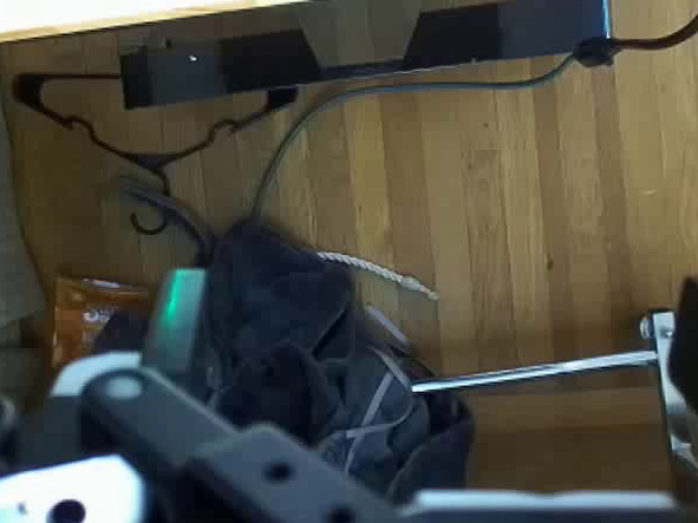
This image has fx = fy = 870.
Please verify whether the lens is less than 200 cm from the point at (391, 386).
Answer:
Yes
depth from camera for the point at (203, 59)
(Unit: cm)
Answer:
113.2 cm
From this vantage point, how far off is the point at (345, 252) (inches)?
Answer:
49.8 in
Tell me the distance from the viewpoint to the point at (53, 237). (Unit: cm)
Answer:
126.9 cm
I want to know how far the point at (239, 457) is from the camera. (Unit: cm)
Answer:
9.5 cm
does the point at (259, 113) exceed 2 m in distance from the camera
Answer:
No
